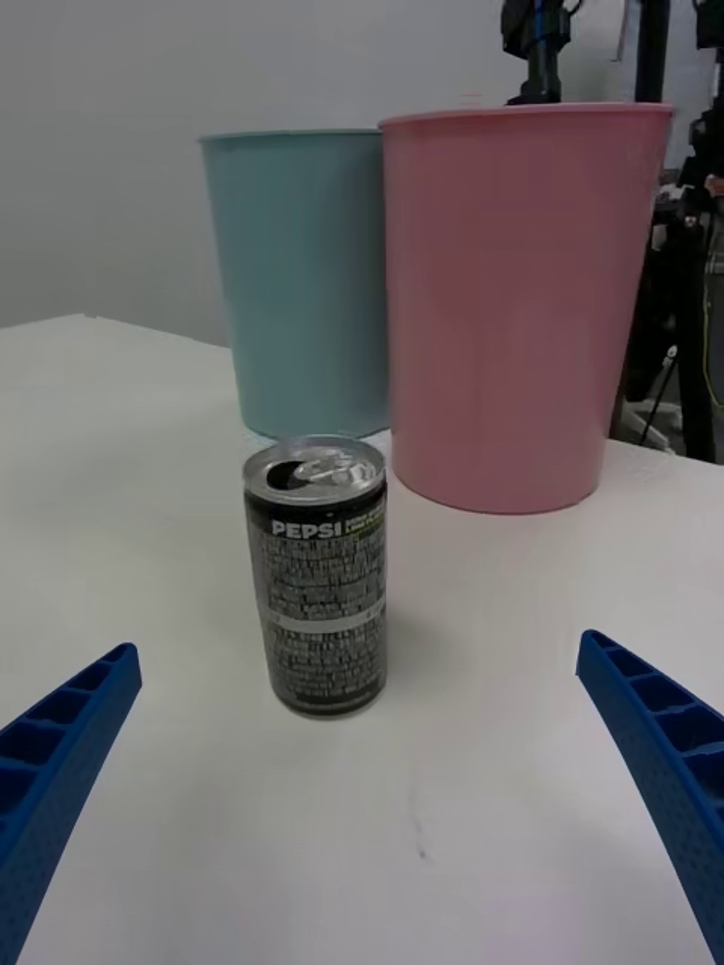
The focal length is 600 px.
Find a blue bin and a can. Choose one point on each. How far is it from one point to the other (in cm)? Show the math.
Blue bin: pixel (300, 243), depth ≈ 40.8 cm
Can: pixel (315, 528), depth ≈ 19.8 cm
Offset in the image plane ≈ 18.4 cm
Depth offset = 40.8 − 19.8 = 21.0 cm
Straight-line distance = √(offset in the image plane² + depth offset²) = √(18.4² + 21.0²) = 27.9 cm
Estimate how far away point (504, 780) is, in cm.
21.4
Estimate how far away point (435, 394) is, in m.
0.358
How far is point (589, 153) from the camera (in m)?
0.275
